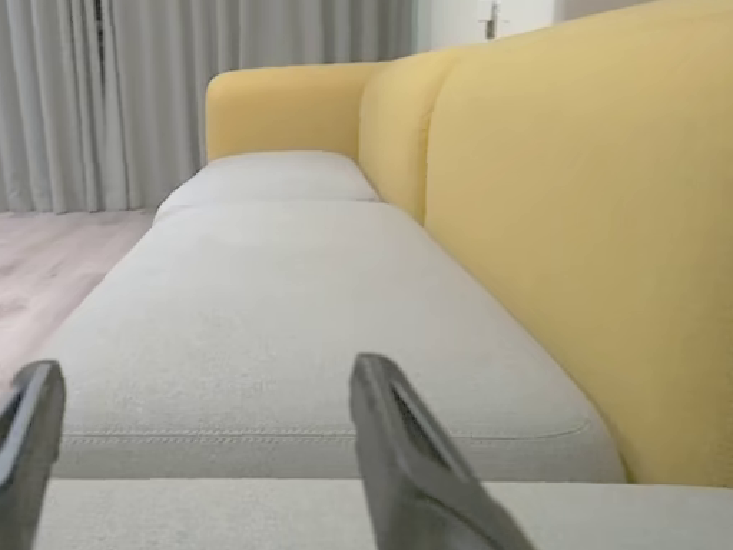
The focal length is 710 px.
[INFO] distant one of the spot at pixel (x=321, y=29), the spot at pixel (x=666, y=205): spot at pixel (x=321, y=29)
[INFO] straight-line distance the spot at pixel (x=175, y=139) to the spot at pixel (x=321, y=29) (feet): 2.9
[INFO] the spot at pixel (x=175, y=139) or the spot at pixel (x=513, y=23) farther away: spot at pixel (x=175, y=139)
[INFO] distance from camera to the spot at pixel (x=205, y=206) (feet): 4.9
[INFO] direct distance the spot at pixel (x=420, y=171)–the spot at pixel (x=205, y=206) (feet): 1.6
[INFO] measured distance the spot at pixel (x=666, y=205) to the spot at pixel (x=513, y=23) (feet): 5.2
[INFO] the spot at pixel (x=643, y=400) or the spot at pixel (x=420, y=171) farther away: spot at pixel (x=420, y=171)
